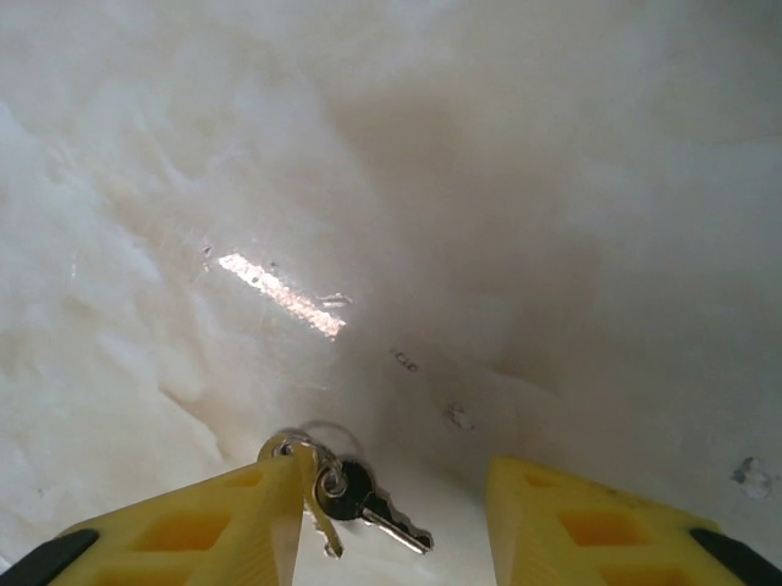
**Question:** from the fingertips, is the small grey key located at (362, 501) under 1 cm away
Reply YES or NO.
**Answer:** NO.

